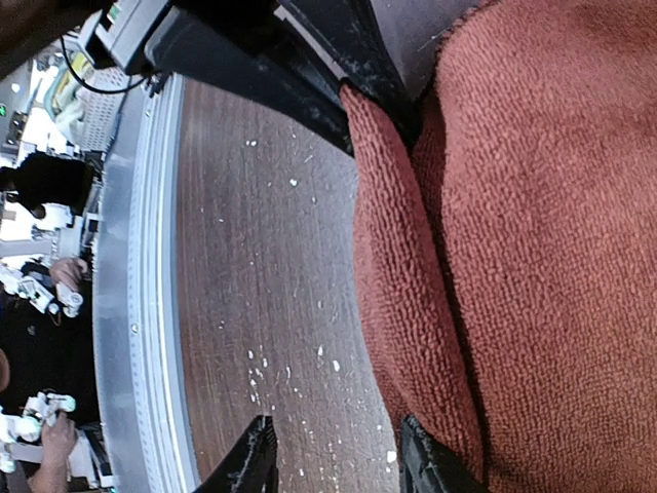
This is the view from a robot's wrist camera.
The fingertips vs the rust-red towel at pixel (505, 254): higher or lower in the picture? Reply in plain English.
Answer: In the picture, the fingertips appear lower than the rust-red towel at pixel (505, 254).
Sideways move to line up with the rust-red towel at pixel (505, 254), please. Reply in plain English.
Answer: Should be 35 mm right.
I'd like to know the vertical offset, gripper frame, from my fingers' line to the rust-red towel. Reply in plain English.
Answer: Moving 57 mm up aligns it.
